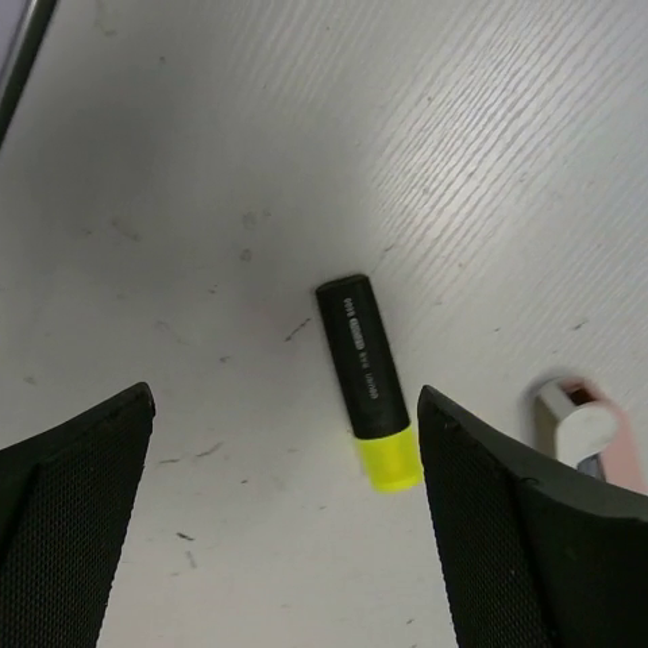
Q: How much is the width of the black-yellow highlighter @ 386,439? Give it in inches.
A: roughly 1.0 in
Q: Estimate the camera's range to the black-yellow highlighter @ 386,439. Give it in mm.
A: It's about 241 mm away.
